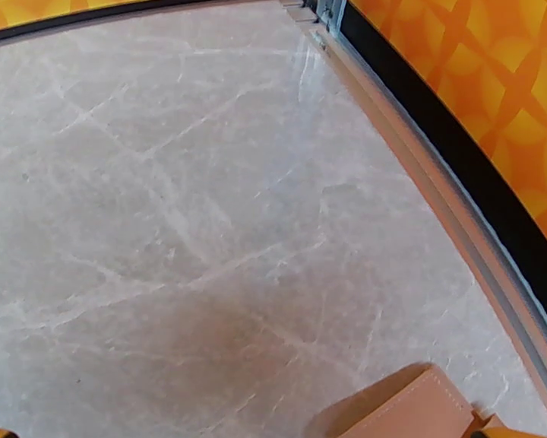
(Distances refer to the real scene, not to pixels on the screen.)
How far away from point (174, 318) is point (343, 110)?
0.634 ft

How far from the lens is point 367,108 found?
36.4 centimetres

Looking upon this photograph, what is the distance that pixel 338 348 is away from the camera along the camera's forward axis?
0.820 feet

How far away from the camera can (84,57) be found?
1.168ft

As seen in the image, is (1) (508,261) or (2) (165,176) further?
(1) (508,261)

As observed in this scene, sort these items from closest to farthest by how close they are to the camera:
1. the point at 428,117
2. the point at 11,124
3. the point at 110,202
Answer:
the point at 110,202
the point at 11,124
the point at 428,117

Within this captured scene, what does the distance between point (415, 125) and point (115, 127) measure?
0.241m

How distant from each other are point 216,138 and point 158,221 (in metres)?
0.073

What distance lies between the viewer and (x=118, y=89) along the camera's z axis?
0.339m

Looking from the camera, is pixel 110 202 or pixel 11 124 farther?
pixel 11 124

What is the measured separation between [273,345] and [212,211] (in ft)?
0.282

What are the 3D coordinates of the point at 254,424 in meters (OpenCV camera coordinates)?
(-0.007, 0.094, 0.221)

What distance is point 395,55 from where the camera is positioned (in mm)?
437

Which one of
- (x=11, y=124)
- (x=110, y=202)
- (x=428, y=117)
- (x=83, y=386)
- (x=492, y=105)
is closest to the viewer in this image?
(x=83, y=386)

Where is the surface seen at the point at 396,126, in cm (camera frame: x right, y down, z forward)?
(9.4, -6.9, 37.8)

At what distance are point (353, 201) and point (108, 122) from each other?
0.542 ft

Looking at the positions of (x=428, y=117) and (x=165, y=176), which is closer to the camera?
(x=165, y=176)

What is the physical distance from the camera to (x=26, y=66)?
34.4 cm

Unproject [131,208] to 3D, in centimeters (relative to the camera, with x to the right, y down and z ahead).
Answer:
(-7.9, -0.5, 28.1)

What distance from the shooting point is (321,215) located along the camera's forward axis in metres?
0.298

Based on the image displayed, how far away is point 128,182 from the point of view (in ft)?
0.957

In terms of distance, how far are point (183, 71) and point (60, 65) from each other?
9.5cm

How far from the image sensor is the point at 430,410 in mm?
219
